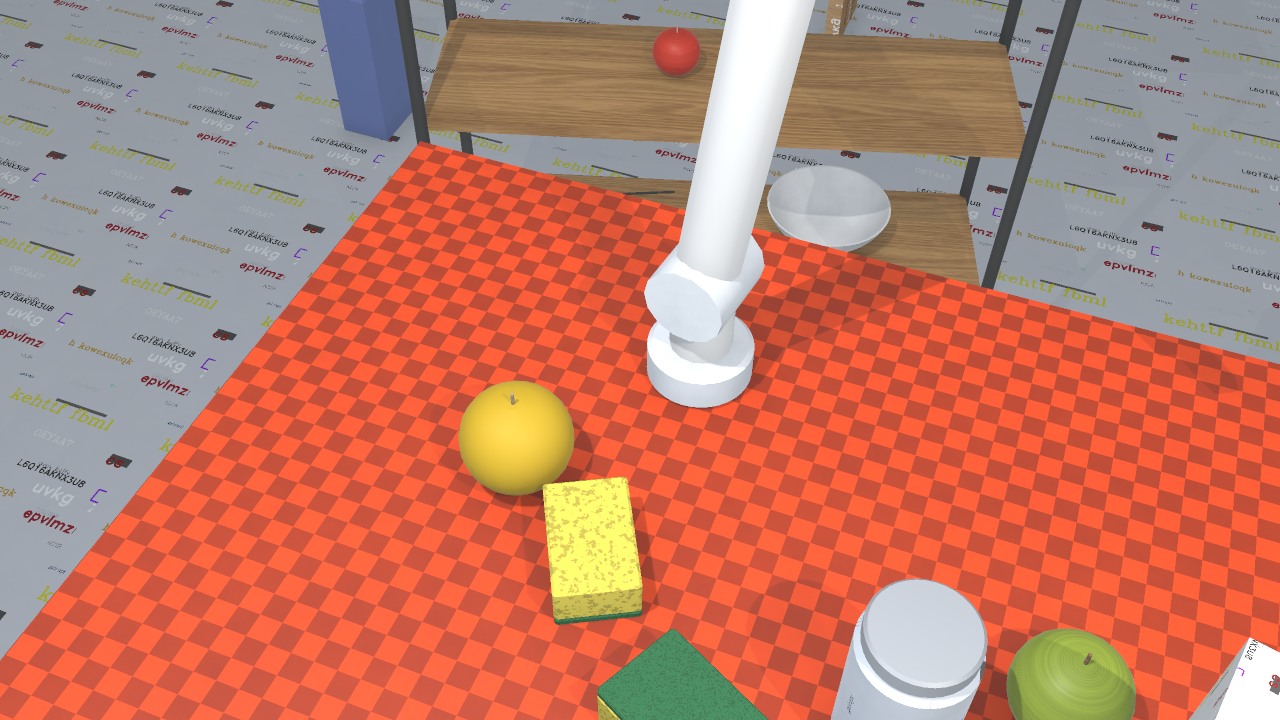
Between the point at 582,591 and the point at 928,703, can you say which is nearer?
the point at 928,703

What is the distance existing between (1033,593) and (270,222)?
1.847 meters

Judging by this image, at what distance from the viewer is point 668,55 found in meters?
1.662

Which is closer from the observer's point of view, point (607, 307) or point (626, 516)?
point (626, 516)

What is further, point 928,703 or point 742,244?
point 742,244

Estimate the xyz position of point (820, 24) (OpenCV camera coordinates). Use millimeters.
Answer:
(409, -760, 2820)

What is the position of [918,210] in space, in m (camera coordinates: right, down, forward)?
(0.436, -0.234, 1.947)

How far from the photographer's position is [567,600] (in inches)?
31.67

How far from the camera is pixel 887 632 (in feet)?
2.206

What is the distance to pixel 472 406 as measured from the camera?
86.9 cm

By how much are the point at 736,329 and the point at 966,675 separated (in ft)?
1.219

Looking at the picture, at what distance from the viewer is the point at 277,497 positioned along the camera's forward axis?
89.4 centimetres

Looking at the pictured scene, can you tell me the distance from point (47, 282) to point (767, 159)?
1.858 metres

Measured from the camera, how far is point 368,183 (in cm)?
243.9

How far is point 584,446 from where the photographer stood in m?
0.927

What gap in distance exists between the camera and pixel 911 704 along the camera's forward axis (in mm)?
665

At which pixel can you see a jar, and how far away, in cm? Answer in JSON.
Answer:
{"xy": [913, 655], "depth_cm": 66.3}

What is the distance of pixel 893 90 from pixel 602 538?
1052mm
